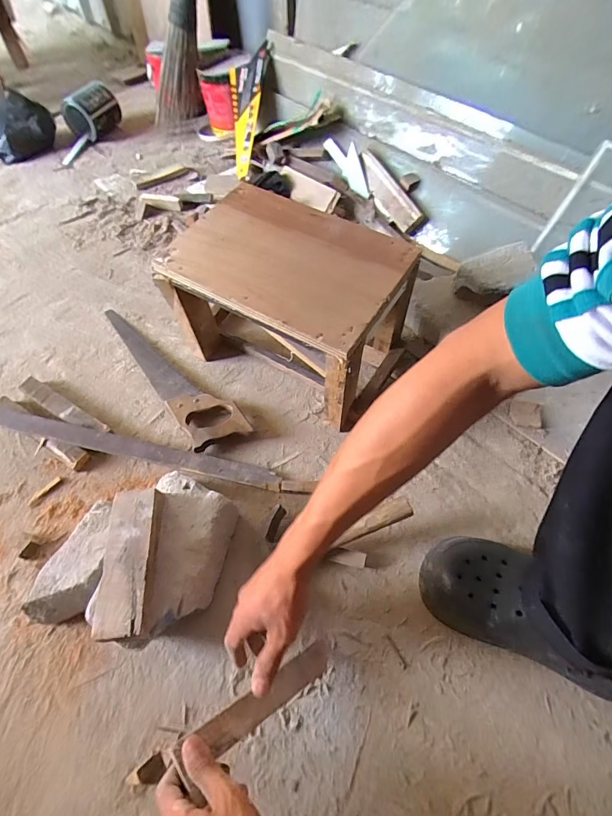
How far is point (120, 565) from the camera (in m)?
0.47
